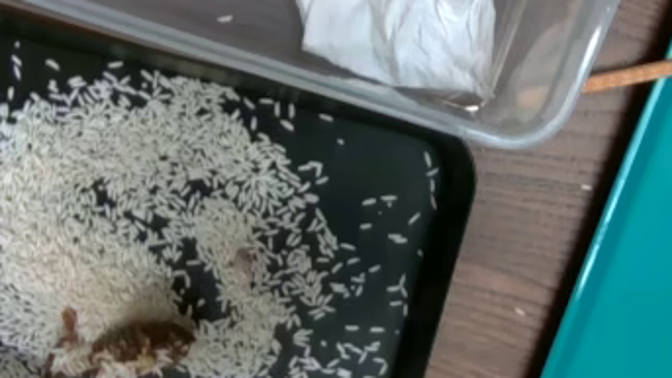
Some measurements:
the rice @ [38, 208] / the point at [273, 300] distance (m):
0.12
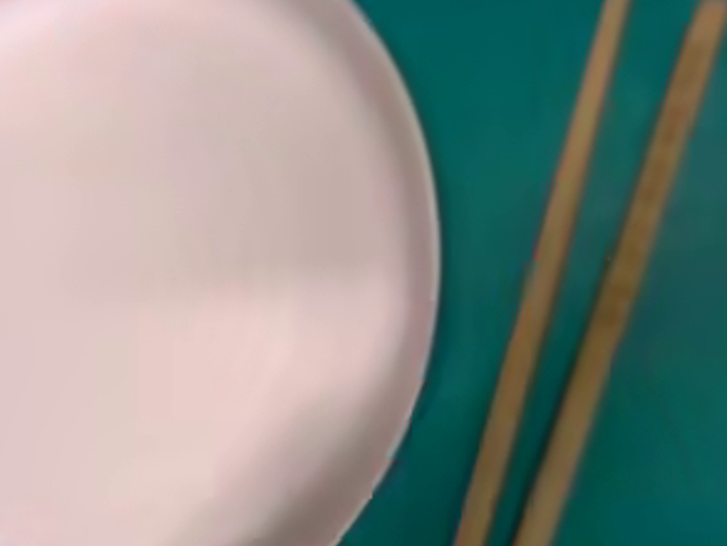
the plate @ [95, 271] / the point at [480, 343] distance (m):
0.10
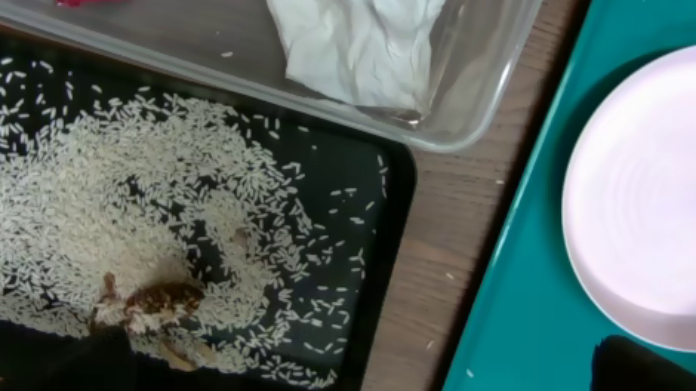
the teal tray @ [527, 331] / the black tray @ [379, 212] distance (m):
0.13
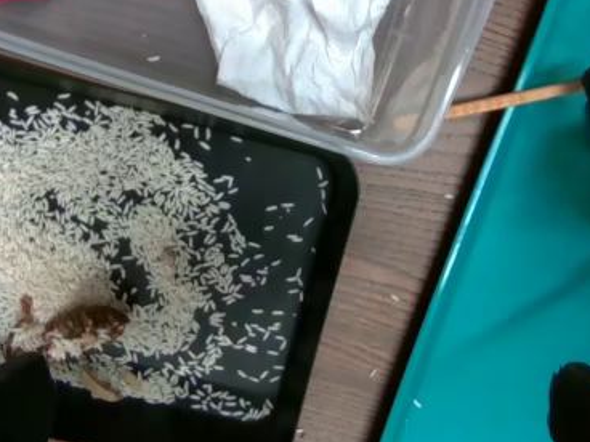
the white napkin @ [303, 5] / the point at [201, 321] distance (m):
0.19
